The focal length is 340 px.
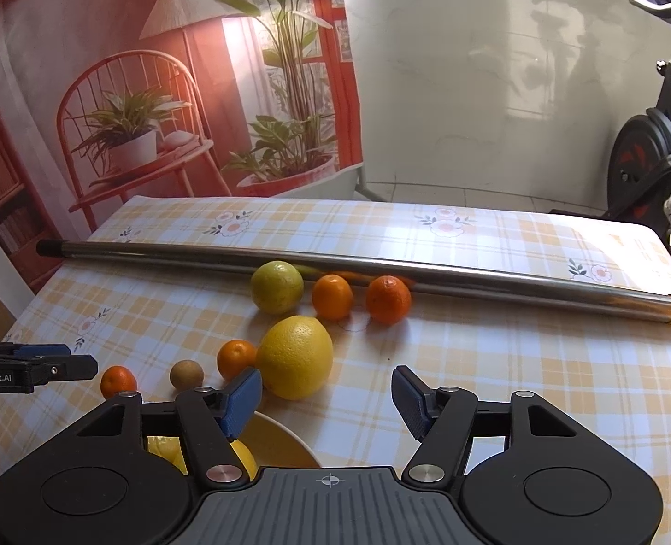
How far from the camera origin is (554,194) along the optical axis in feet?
4.05

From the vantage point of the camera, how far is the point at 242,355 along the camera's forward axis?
0.24 m

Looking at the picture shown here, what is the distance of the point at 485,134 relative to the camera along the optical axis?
1.19 meters

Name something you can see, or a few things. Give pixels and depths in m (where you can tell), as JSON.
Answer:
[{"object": "printed backdrop", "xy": [156, 85], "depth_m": 0.731}, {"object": "green citrus", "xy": [277, 286], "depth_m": 0.294}, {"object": "grapefruit", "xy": [294, 357], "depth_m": 0.224}, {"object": "metal pole", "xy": [434, 276], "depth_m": 0.294}, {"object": "lemon", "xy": [243, 457]}, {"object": "yellow bowl", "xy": [277, 440], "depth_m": 0.204}]

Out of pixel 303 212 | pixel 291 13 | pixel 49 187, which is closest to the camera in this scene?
pixel 303 212

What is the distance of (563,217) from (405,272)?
272mm

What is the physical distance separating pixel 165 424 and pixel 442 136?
1.38 metres

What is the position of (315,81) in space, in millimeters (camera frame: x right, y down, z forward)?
(-58, -591, 951)

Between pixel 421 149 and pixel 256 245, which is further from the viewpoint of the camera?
pixel 421 149

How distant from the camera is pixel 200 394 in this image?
0.09m

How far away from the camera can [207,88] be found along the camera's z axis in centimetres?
81.2

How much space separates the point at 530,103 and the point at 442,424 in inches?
54.20

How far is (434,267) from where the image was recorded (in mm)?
295

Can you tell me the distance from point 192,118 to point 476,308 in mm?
889

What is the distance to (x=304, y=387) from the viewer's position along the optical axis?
22.7 cm

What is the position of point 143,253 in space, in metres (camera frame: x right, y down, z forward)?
(-0.246, -0.028, 0.395)

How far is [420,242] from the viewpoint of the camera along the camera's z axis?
37.2 centimetres

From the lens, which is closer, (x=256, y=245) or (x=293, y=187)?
(x=256, y=245)
